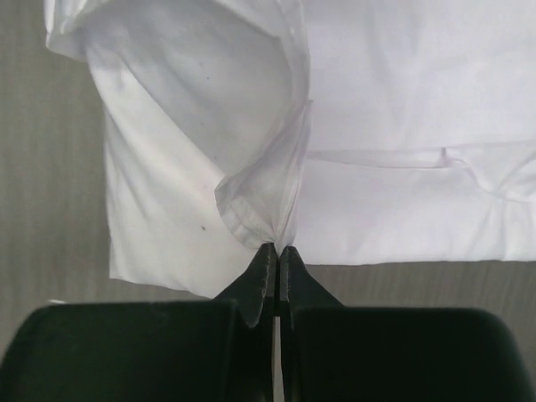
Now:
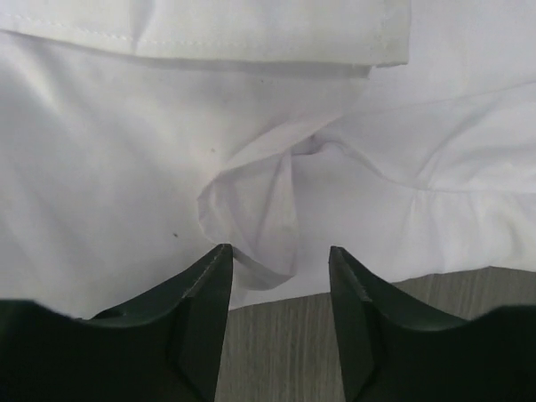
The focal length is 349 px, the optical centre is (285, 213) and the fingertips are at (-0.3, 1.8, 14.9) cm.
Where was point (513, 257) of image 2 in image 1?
out of view
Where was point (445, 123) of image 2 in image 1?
[520, 154]
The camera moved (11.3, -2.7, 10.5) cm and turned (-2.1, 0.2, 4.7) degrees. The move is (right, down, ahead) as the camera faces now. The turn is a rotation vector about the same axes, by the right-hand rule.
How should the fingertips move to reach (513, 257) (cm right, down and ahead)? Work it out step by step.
Same point in image 1: out of view, so can't triangulate
Estimated depth ≈ 27.1 cm
Right of the camera ≈ 17.9 cm
Down from the camera ≈ 3.5 cm
Offset = (right, down, depth) - fingertips = (17.9, 3.5, 27.1) - (-0.3, 1.8, 14.9) = (18.2, 1.7, 12.2) cm
Between the fingers? no
